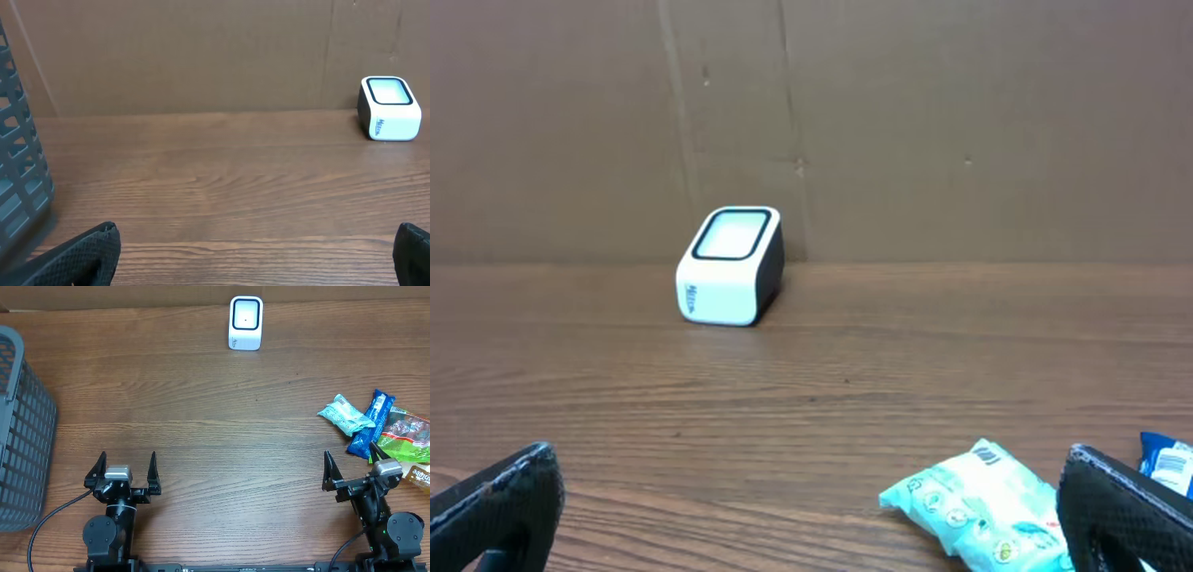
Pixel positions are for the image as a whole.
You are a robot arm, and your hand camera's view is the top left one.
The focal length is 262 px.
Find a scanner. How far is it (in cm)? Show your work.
Location: (390, 107)
Endpoints: (357, 108), (419, 108)
Size in pixels = 419 − 357 = 62 px
Real size ≈ 11.3 cm
Depth = focal length × real size / size in pixels = 262 × 11.3 / 62 = 47.8 cm
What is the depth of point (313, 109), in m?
0.64
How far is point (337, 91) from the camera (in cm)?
61.4
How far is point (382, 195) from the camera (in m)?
0.36
